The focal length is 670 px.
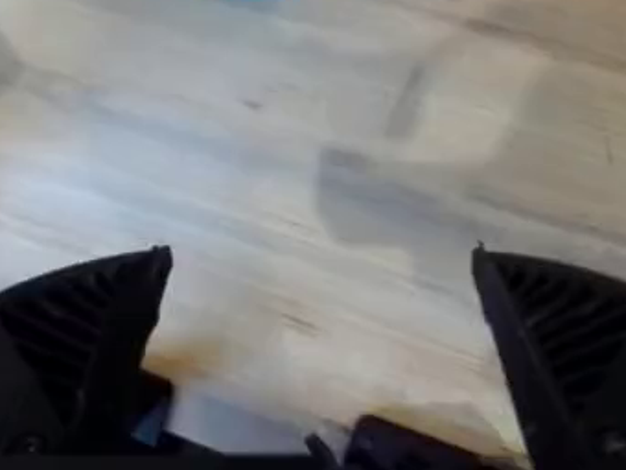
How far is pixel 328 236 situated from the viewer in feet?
1.347

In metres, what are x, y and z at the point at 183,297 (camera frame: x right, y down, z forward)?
(-0.085, 0.041, 0.444)

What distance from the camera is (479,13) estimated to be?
357 mm

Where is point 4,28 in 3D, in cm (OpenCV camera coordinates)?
(-19.4, -13.0, 41.9)

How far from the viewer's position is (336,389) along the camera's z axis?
439 mm

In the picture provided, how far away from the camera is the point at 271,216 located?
16.35 inches

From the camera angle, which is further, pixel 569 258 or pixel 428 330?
pixel 428 330

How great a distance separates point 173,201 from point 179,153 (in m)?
0.031

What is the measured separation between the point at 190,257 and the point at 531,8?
9.85 inches

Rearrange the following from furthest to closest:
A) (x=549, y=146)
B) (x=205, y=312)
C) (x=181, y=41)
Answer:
(x=205, y=312) → (x=181, y=41) → (x=549, y=146)

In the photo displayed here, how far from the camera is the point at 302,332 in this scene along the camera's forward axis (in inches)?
17.01

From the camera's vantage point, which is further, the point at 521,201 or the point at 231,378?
the point at 231,378

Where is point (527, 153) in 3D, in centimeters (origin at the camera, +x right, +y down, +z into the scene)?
(11.9, -4.5, 37.2)

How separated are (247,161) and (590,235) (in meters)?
0.202

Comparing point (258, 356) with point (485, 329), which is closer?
point (485, 329)

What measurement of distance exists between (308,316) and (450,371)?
9.4 cm

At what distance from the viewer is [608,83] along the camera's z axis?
35.2 cm

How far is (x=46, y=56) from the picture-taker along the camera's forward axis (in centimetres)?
41.8

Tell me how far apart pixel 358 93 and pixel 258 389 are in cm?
20.5

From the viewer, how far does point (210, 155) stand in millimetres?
413

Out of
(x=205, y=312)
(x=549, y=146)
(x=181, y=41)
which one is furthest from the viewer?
(x=205, y=312)

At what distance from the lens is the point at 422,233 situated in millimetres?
397

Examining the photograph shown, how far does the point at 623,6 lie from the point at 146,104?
27.4 centimetres
